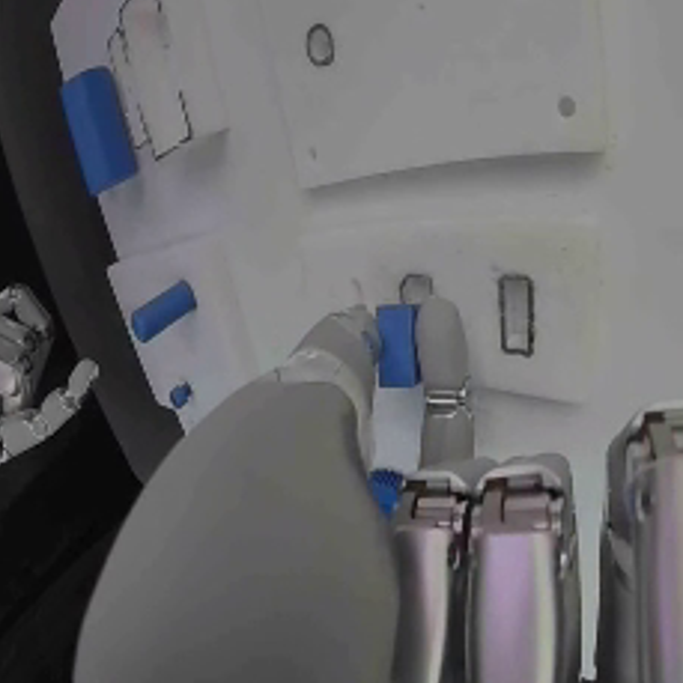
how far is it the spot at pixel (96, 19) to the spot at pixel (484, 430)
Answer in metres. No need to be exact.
~0.30 metres

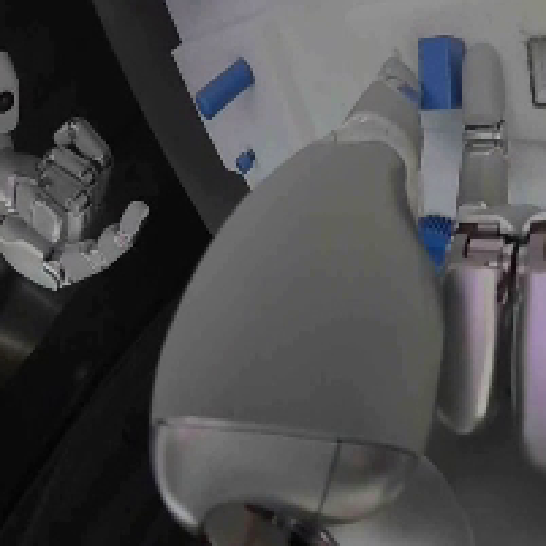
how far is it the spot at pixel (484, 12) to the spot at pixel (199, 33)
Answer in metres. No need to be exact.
~0.24 metres

